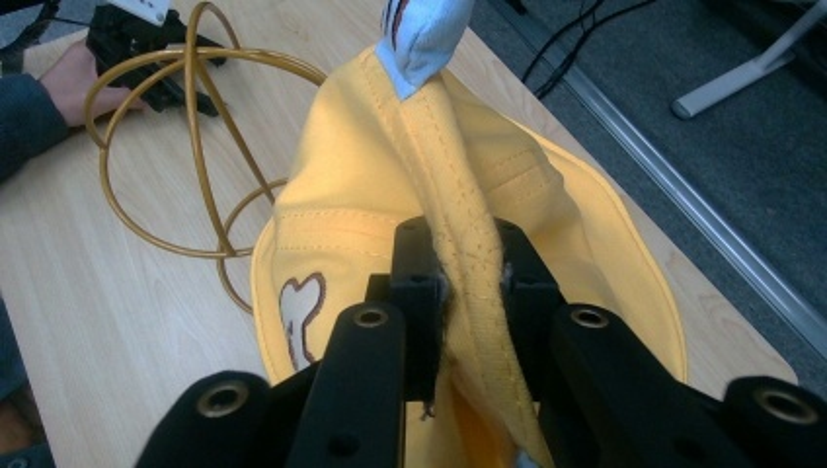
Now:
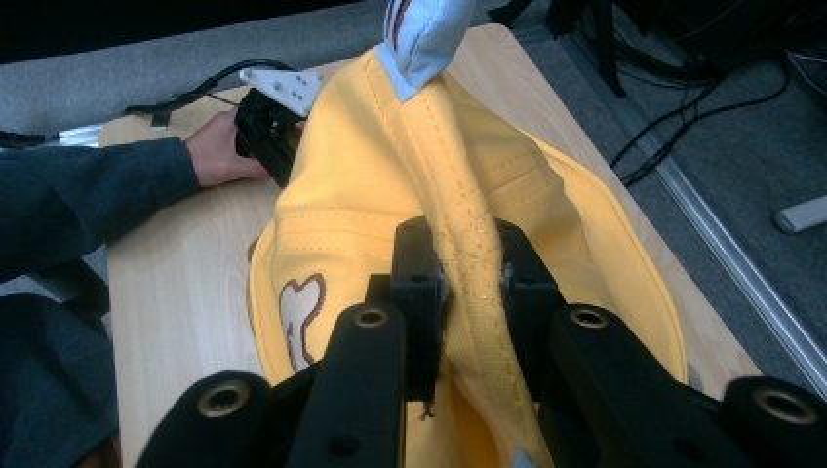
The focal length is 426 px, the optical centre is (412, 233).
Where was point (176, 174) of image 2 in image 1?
[35, 113]
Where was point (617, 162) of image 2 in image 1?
[527, 78]
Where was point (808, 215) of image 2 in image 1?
[700, 100]
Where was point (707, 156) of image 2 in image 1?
[608, 60]
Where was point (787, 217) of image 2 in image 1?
[682, 105]
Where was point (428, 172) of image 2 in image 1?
moved
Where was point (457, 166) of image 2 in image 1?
moved
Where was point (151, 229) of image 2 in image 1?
[24, 180]
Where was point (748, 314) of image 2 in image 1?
[659, 198]
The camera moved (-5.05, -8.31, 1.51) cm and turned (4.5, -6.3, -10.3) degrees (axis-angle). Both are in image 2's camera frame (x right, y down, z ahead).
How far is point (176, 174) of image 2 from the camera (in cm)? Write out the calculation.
Match in image 1: (35, 113)
Lens distortion: small
Without the rotation = (35, 113) rotated by (-4.5, 6.3, 10.3) degrees = (139, 102)
Disparity in y = 102 − 174 = -72 px
Pixels from centre = 102 − 233 = -131 px
Depth = (focal length × move down − pixels from centre × move ahead) / disparity = (426 × (-8.31) − (-131) × 1.51) / (-72) = (-3540.06 − (-197.81)) / (-72) = -3342.25 / (-72) = 46.4 cm
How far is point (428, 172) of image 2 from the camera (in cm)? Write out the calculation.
Match in image 1: it moved, so can't triangulate
Depth by eye ≈ 9.8 cm
